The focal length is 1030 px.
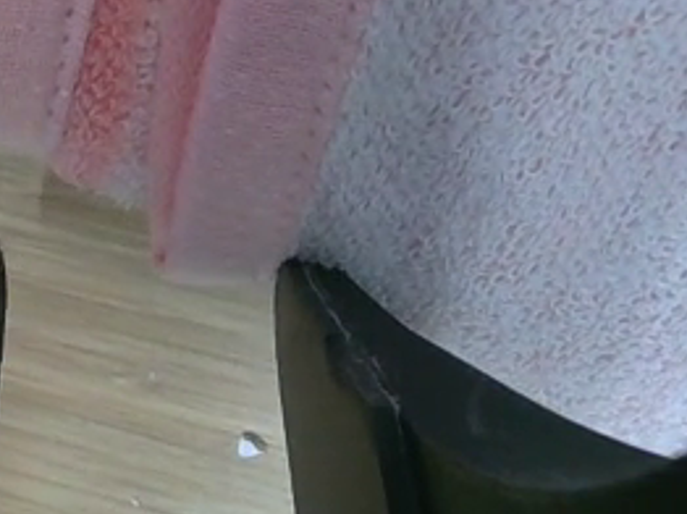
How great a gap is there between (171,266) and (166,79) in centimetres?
2.9

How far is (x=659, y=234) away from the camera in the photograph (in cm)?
12.4

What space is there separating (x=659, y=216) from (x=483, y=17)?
0.103ft

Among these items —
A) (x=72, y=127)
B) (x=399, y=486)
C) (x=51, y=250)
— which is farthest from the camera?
(x=51, y=250)

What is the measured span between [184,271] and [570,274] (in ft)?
0.159

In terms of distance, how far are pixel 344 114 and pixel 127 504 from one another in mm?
104

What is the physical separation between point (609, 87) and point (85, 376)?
0.100m

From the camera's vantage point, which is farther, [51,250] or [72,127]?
[51,250]

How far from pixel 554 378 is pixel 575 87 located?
0.041m

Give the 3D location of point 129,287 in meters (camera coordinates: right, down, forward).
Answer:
(-0.034, 0.005, 0.160)

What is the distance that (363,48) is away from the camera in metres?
0.111

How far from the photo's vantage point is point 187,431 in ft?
0.583

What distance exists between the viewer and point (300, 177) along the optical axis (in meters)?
0.122

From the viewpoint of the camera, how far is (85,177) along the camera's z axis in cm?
13.0

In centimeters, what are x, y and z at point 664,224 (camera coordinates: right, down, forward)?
(3.5, -0.4, 12.3)

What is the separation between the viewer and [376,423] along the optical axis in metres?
0.092

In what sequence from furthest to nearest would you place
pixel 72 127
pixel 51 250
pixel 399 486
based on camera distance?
pixel 51 250
pixel 72 127
pixel 399 486

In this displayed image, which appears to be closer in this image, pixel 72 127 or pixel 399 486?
pixel 399 486

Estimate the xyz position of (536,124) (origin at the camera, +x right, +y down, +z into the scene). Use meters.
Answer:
(0.021, -0.015, 0.117)

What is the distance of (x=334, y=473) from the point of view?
0.110 meters

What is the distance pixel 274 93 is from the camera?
11.4 centimetres

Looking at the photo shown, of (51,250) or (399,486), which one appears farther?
(51,250)

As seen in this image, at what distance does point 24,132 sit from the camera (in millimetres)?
126
